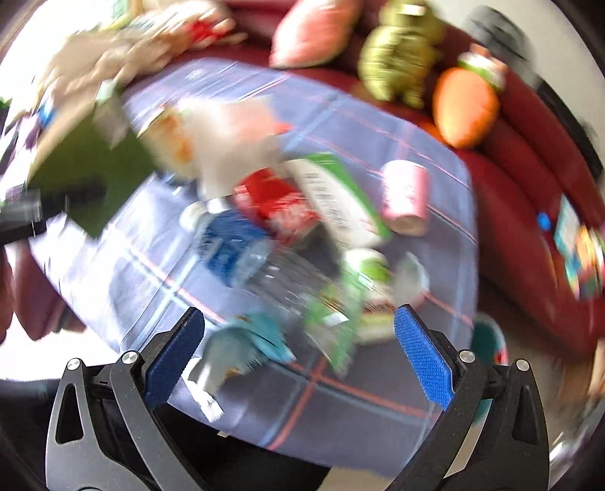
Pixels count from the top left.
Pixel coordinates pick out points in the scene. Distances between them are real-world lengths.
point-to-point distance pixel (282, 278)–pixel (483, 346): 0.488 m
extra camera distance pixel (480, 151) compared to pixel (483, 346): 0.342 m
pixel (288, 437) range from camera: 0.168 m
